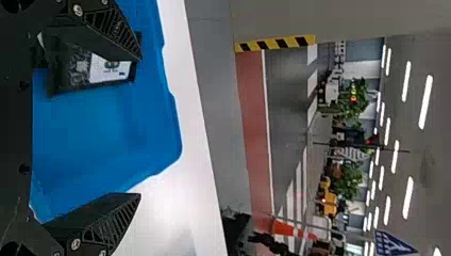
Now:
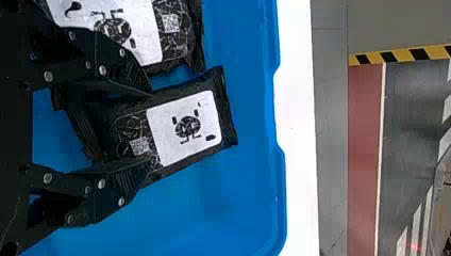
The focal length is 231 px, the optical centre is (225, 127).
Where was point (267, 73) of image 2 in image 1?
[157, 47]
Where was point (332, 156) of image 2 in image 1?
[230, 130]
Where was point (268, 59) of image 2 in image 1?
[156, 38]
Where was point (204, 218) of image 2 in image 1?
[127, 148]
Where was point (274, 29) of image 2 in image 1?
[158, 21]
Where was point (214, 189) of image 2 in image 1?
[131, 128]
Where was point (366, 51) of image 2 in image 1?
[246, 40]
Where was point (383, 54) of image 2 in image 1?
[259, 43]
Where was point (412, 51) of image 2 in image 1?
[277, 41]
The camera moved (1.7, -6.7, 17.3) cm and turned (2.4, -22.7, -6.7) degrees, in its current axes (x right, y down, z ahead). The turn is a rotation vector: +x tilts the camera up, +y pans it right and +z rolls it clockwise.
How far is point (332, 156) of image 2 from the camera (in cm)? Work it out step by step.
Same point in image 1: (230, 130)
Lens distortion: small
Corrected for the turn = (230, 130) rotated by (-2.4, 22.7, 6.7) degrees = (326, 147)
Shift in y = 147 - 156 = -9 px, too small to triangulate
Depth by eye ≈ 205.4 cm
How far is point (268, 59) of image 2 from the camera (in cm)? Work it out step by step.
Same point in image 1: (156, 38)
Lens distortion: small
Corrected for the turn = (156, 38) rotated by (-2.4, 22.7, 6.7) degrees = (259, 50)
Shift in x = 259 - 268 = -9 px, too small to triangulate
Depth by eye ≈ 21.8 cm
